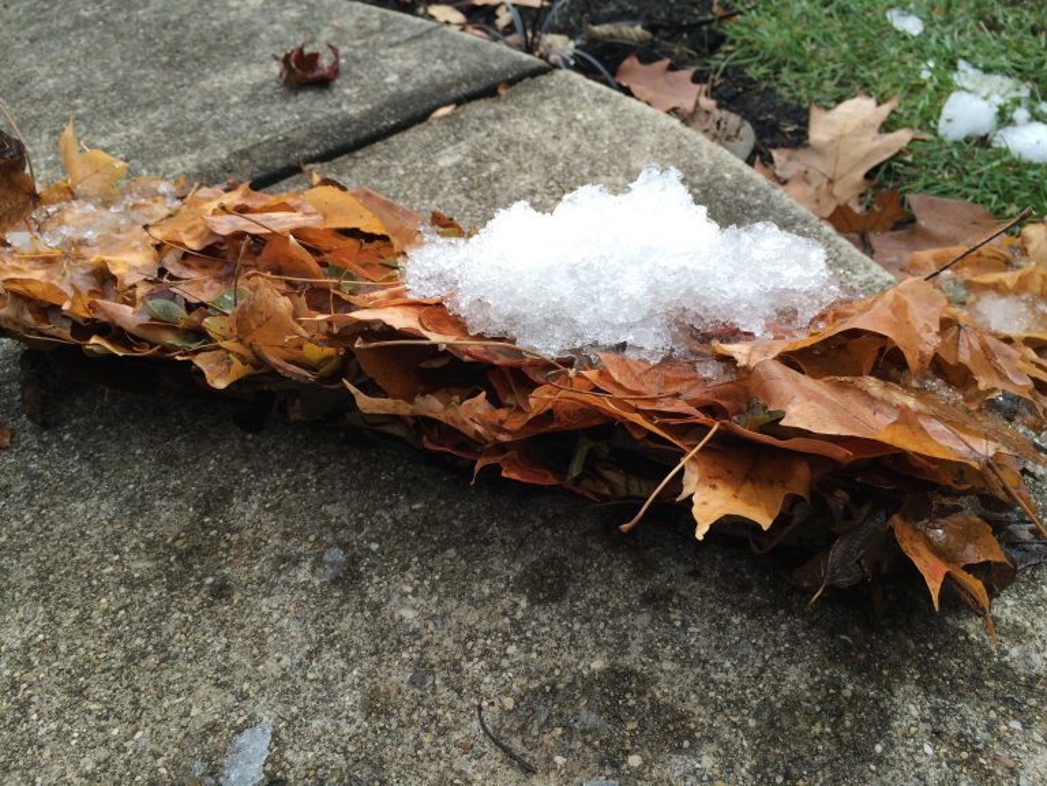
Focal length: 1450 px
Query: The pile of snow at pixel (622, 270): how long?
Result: 25.0 cm
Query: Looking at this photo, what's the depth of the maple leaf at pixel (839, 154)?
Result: 132.2 cm
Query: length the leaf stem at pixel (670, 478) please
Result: 7.3 cm
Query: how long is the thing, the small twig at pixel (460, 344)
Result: 12.1 cm
